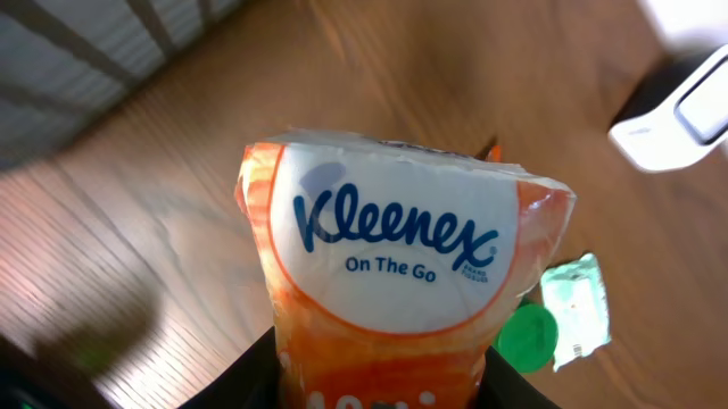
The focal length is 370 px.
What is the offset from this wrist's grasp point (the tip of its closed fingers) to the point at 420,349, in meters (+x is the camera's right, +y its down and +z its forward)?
(0.010, -0.009, -0.033)

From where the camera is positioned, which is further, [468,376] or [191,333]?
[191,333]

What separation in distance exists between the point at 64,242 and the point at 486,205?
0.368 meters

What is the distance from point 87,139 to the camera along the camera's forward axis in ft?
1.000

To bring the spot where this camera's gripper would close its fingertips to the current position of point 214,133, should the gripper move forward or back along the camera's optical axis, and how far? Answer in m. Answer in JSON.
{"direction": "forward", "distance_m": 0.236}

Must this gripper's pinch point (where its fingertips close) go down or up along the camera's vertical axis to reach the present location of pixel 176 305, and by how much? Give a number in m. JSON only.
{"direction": "down", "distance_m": 0.057}

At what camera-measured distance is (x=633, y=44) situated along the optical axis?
1.470ft

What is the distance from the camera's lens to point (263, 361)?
0.230ft

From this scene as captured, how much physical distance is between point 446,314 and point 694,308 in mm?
631

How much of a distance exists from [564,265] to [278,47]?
39.8 centimetres

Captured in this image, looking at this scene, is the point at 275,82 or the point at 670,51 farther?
the point at 670,51

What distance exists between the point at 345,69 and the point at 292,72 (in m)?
0.050

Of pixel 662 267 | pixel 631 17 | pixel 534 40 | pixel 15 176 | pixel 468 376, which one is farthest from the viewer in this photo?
pixel 662 267

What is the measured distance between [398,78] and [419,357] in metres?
0.348

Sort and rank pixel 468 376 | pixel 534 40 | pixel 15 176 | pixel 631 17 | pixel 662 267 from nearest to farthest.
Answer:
pixel 468 376
pixel 15 176
pixel 534 40
pixel 631 17
pixel 662 267

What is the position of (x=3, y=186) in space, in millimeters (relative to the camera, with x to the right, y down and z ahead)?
(-289, -15, 292)

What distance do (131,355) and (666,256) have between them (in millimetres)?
627

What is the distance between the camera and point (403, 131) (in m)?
0.378

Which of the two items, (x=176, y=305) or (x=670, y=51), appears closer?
(x=176, y=305)

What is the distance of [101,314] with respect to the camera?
1.037 feet

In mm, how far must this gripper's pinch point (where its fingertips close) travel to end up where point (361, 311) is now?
38

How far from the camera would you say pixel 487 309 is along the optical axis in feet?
0.203

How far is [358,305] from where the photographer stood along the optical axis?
6.1 centimetres

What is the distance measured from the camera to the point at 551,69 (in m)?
0.421

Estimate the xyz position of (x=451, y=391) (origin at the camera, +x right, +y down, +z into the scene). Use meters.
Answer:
(0.015, 0.033, 0.064)

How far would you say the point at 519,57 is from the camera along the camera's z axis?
40.9 cm

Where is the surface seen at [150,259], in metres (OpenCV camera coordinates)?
(-0.190, 0.048, 0.324)
